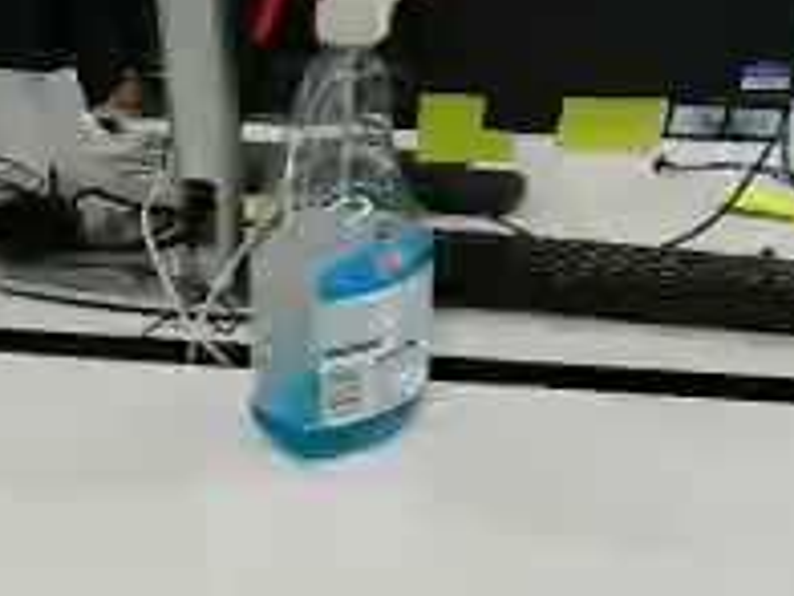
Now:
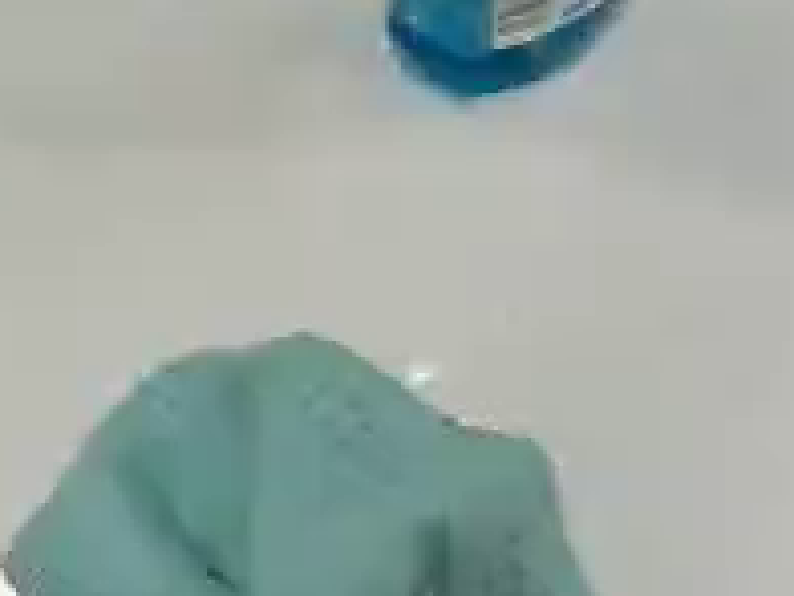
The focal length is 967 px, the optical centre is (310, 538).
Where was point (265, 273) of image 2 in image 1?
[146, 570]
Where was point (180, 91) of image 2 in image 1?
[97, 454]
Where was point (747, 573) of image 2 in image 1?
out of view
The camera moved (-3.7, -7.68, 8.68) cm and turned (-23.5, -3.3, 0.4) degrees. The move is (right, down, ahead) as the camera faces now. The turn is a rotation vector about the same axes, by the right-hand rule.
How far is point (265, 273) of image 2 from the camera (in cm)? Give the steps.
In image 1: (146, 570)
Lens distortion: small
Corrected for the turn = (146, 570) rotated by (23.5, 3.3, -0.4) degrees = (192, 158)
Shift in y = 158 - 273 = -115 px
Pixels from centre = 158 - 538 = -380 px
Depth = (focal length * move down - pixels from centre * move ahead) / shift = (967 * (-7.68) - (-380) * 8.68) / (-115) = (-7426.56 - (-3298.4)) / (-115) = -4128.16 / (-115) = 35.9 cm
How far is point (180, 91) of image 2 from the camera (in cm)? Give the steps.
In image 1: (97, 454)
Lens distortion: small
Corrected for the turn = (97, 454) rotated by (23.5, 3.3, -0.4) degrees = (129, 19)
Shift in y = 19 - 91 = -72 px
Pixels from centre = 19 - 538 = -519 px
Depth = (focal length * move down - pixels from centre * move ahead) / shift = (967 * (-7.68) - (-519) * 8.68) / (-72) = (-7426.56 - (-4504.92)) / (-72) = -2921.64 / (-72) = 40.6 cm
